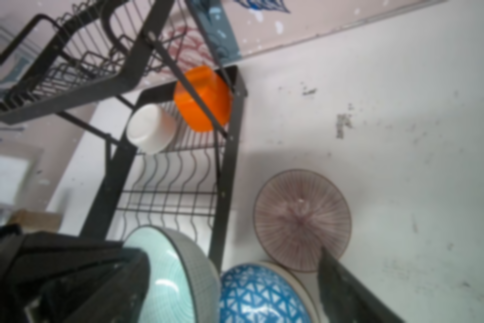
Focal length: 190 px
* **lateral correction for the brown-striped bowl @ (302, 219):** right
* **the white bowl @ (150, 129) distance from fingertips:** 365 mm
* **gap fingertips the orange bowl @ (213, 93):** 298 mm
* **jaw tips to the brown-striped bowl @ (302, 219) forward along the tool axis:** 137 mm
